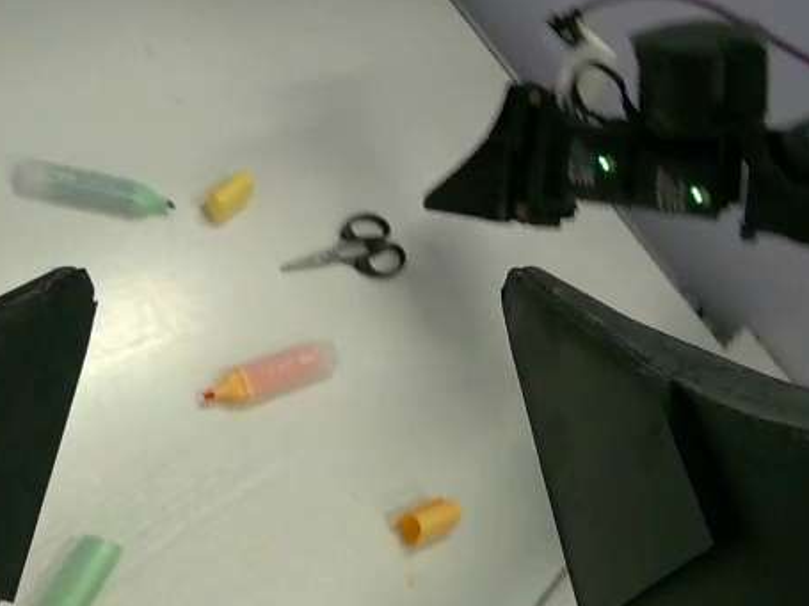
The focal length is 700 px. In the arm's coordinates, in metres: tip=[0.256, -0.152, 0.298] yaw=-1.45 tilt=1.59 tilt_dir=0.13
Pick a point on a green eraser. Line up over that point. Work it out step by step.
Green eraser: pixel (95, 557)
Going straight down, the gripper lands at: (45, 566)
Offset right in the picture ≈ 0.020 m
Offset up in the picture ≈ 0.003 m
Picture right, in the arm's axes = (cos(yaw), sin(yaw)) = (cos(-1.45), sin(-1.45)) = (0.121, -0.993)
Picture up, in the arm's axes = (-sin(yaw), cos(yaw)) = (0.993, 0.121)
Move = offset right * picture right + offset up * picture up = 0.020 * (0.121, -0.993) + 0.003 * (0.993, 0.121) = (0.005, -0.019) m
New position = tip + move = (0.256, -0.152) + (0.005, -0.019) = (0.261, -0.171) m
Distance to move = sqrt(0.005^2 + (-0.019)^2) = 0.01965 m
Already lined up (within 0.02 m)? 0.01965 < 0.02, so yes
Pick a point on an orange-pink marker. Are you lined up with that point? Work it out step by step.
Orange-pink marker: pixel (280, 372)
Going straight down, the gripper lands at: (45, 566)
Offset right in the picture ≈ 0.118 m
Offset up in the picture ≈ 0.127 m
Picture right, in the arm's axes = (cos(yaw), sin(yaw)) = (cos(-1.45), sin(-1.45)) = (0.121, -0.993)
Picture up, in the arm's axes = (-sin(yaw), cos(yaw)) = (0.993, 0.121)
Move = offset right * picture right + offset up * picture up = 0.118 * (0.121, -0.993) + 0.127 * (0.993, 0.121) = (0.140, -0.102) m
New position = tip + move = (0.256, -0.152) + (0.140, -0.102) = (0.396, -0.254) m
Distance to move = sqrt(0.140^2 + (-0.102)^2) = 0.173 m
Lined up (within 0.02 m)? 0.173 >= 0.02, so no
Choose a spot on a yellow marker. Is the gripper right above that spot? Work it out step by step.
Yellow marker: pixel (224, 201)
Going straight down, the gripper lands at: (45, 566)
Offset right in the picture ≈ 0.064 m
Offset up in the picture ≈ 0.243 m
Picture right, in the arm's axes = (cos(yaw), sin(yaw)) = (cos(-1.45), sin(-1.45)) = (0.121, -0.993)
Picture up, in the arm's axes = (-sin(yaw), cos(yaw)) = (0.993, 0.121)
Move = offset right * picture right + offset up * picture up = 0.064 * (0.121, -0.993) + 0.243 * (0.993, 0.121) = (0.249, -0.034) m
New position = tip + move = (0.256, -0.152) + (0.249, -0.034) = (0.505, -0.186) m
Distance to move = sqrt(0.249^2 + (-0.034)^2) = 0.251 m
Lined up (within 0.02 m)? 0.251 >= 0.02, so no
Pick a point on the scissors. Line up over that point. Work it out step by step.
Scissors: pixel (363, 247)
Going straight down, the gripper lands at: (45, 566)
Offset right in the picture ≈ 0.191 m
Offset up in the picture ≈ 0.257 m
Picture right, in the arm's axes = (cos(yaw), sin(yaw)) = (cos(-1.45), sin(-1.45)) = (0.121, -0.993)
Picture up, in the arm's axes = (-sin(yaw), cos(yaw)) = (0.993, 0.121)
Move = offset right * picture right + offset up * picture up = 0.191 * (0.121, -0.993) + 0.257 * (0.993, 0.121) = (0.278, -0.159) m
New position = tip + move = (0.256, -0.152) + (0.278, -0.159) = (0.534, -0.311) m
Distance to move = sqrt(0.278^2 + (-0.159)^2) = 0.320 m
Already lined up (within 0.02 m)? 0.320 >= 0.02, so no
